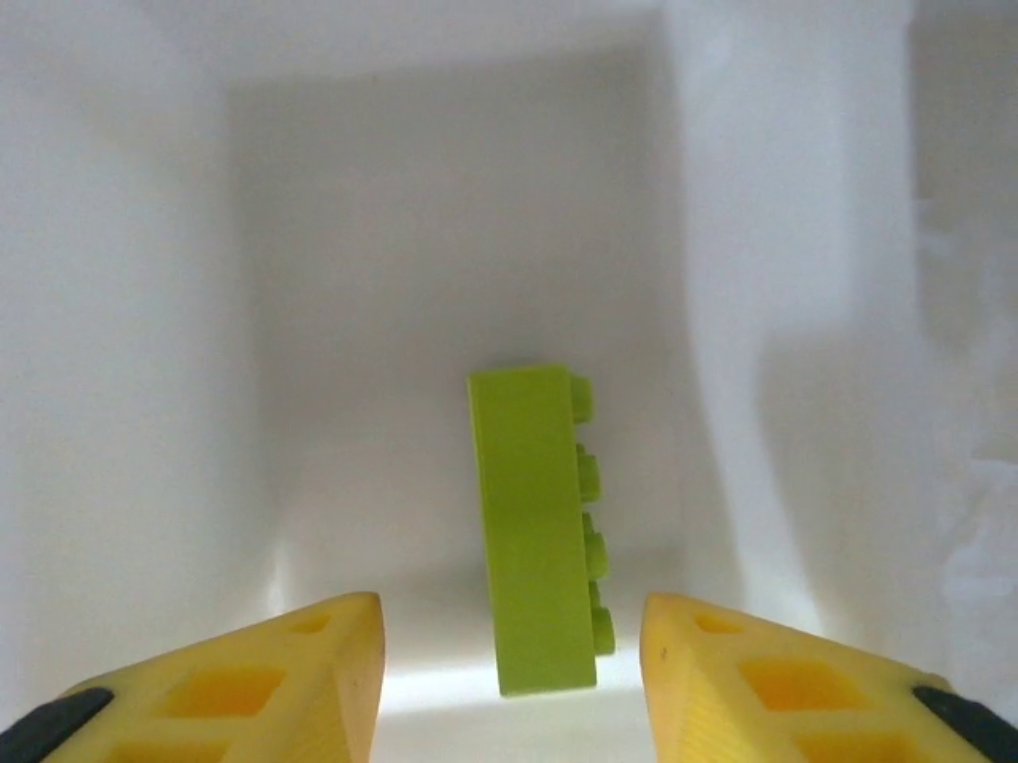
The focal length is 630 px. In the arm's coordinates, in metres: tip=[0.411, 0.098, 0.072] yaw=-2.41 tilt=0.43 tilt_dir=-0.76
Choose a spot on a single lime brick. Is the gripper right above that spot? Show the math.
Single lime brick: at (540, 533)
Going straight down, the gripper lands at: (517, 567)
Offset right in the picture ≈ 0.005 m
Offset up in the picture ≈ 0.007 m
Picture right, in the arm's axes = (cos(yaw), sin(yaw)) = (cos(-2.41), sin(-2.41)) = (-0.744, -0.668)
Picture up, in the arm's axes = (-sin(yaw), cos(yaw)) = (0.668, -0.744)
Move = offset right × picture right + offset up × picture up = 0.005 × (-0.744, -0.668) + 0.007 × (0.668, -0.744) = (0.001, -0.009) m
Target = tip + move = (0.411, 0.098) + (0.001, -0.009) = (0.412, 0.089) m
Distance to move = √(0.001² + (-0.009)²) = 0.009 m
Lined up (within 0.02 m)? 0.009 < 0.02, so yes
